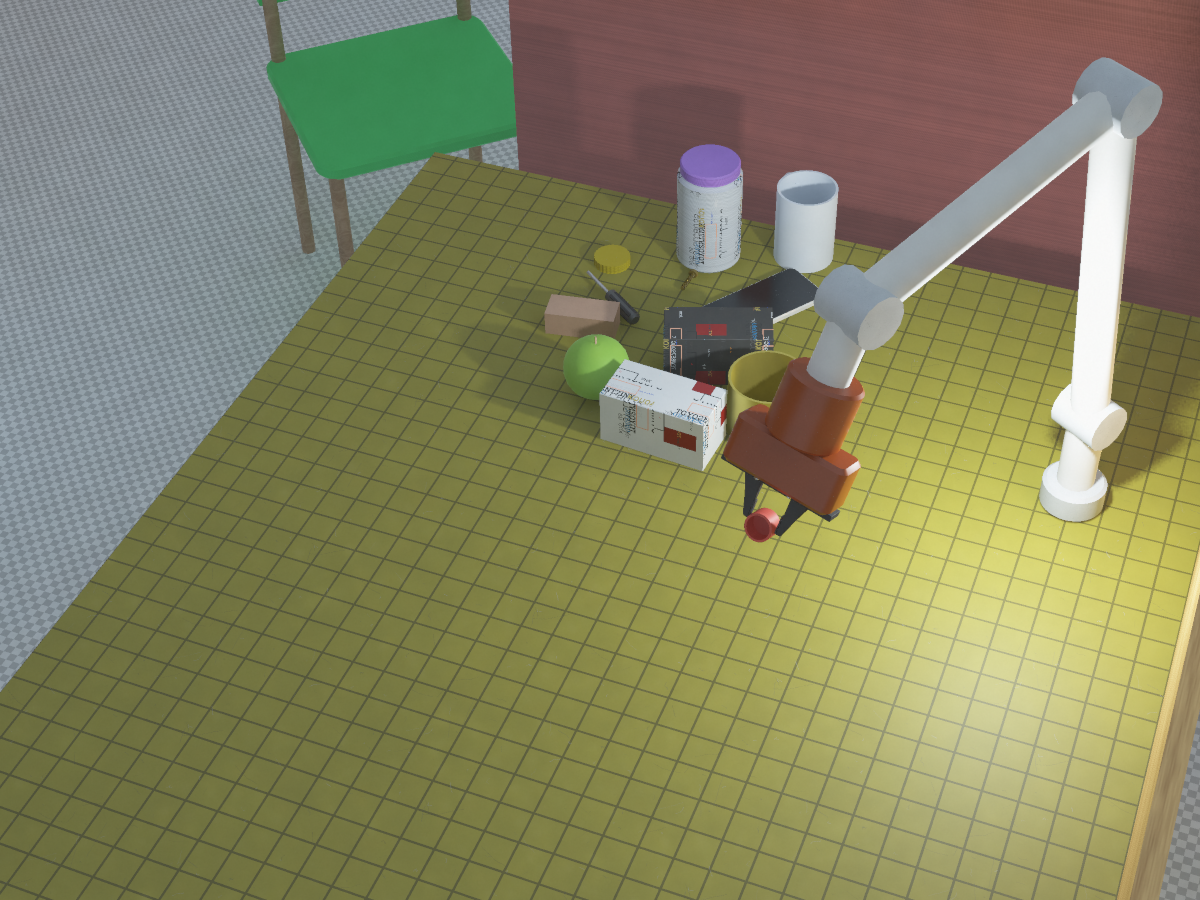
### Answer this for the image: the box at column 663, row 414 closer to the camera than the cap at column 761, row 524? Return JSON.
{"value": false}

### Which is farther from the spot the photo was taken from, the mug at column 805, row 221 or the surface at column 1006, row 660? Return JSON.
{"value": "mug at column 805, row 221"}

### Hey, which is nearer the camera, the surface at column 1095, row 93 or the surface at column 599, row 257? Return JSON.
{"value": "surface at column 1095, row 93"}

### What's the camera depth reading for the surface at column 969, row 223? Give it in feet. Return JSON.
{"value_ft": 5.3}

